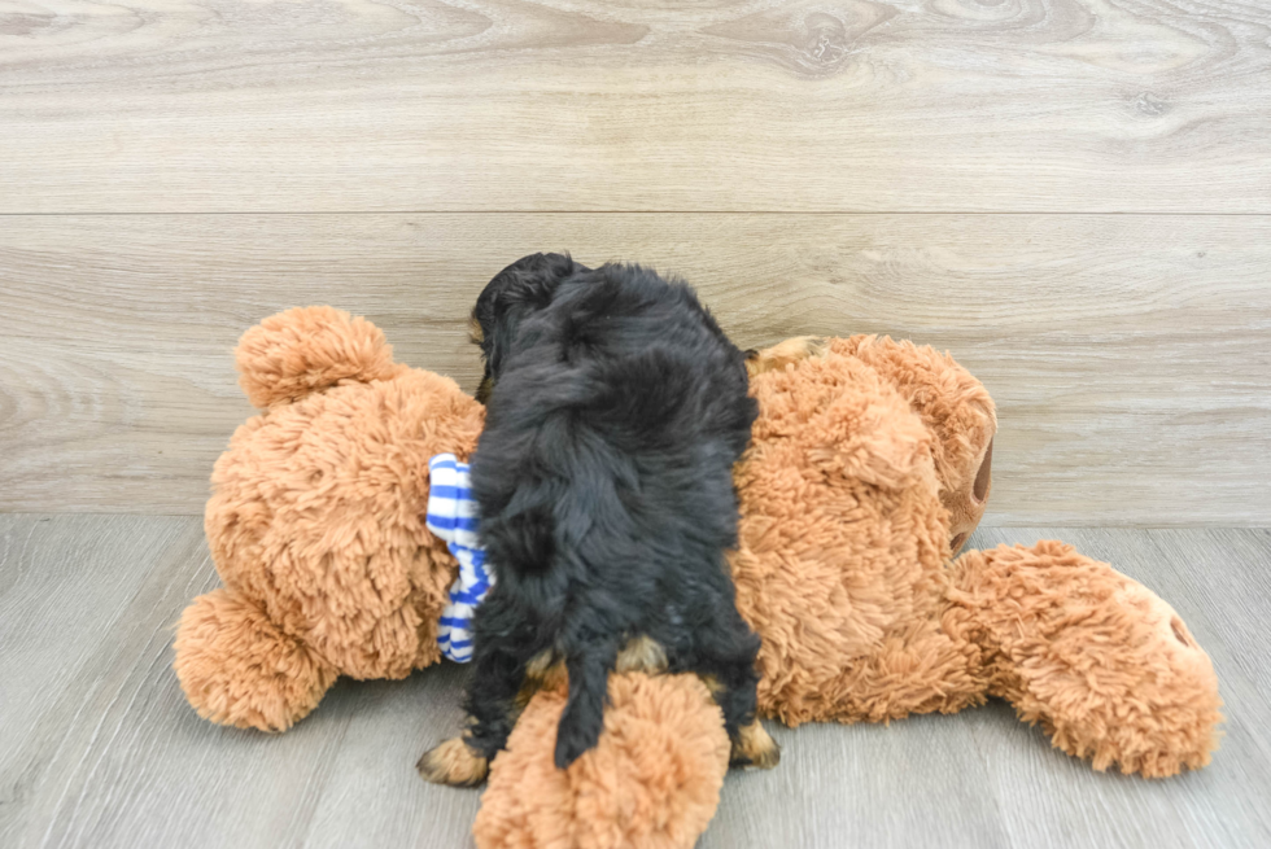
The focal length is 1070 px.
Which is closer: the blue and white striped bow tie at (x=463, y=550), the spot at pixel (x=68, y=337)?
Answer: The blue and white striped bow tie at (x=463, y=550).
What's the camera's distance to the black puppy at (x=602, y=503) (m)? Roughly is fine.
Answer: 0.48 m.
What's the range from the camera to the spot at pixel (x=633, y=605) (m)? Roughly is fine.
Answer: 0.48 m.
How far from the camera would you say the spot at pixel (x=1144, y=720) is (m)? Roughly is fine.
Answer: 0.52 m.
